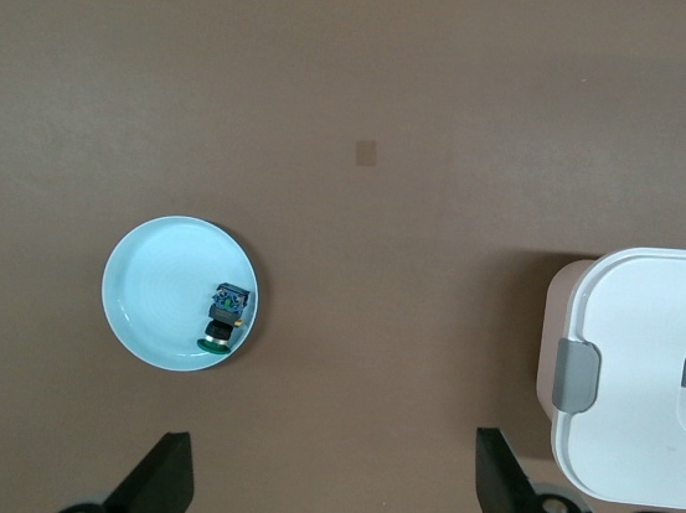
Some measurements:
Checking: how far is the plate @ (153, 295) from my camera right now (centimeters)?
roughly 59.4 centimeters

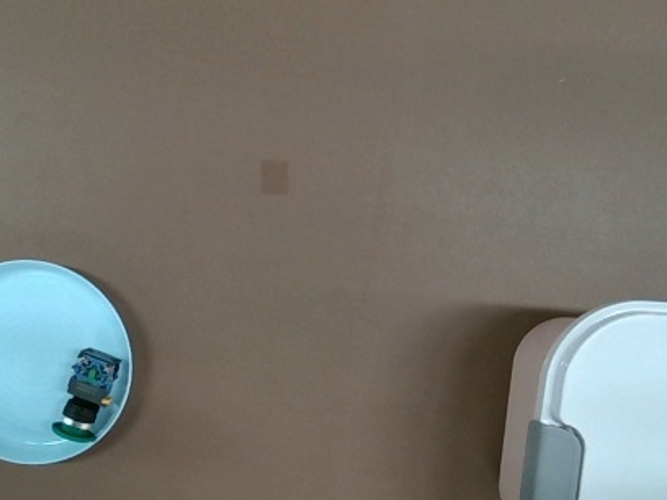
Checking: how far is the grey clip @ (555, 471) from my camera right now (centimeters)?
roughly 43.1 centimeters

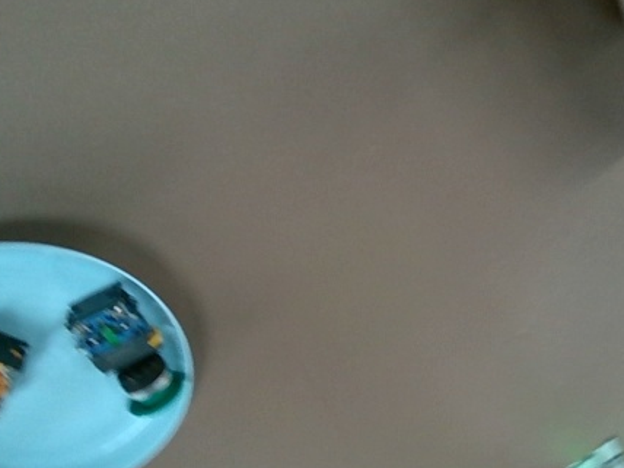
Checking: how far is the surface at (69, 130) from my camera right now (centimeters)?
roughly 31.2 centimeters

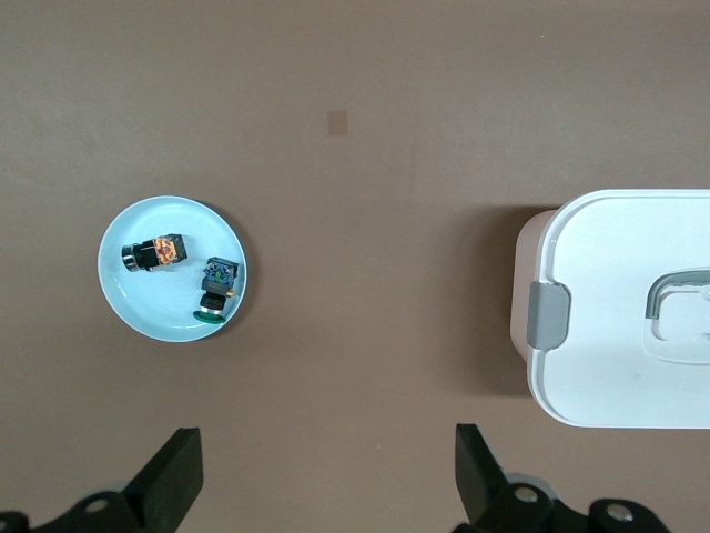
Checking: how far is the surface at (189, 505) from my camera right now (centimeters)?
roughly 14.0 centimeters

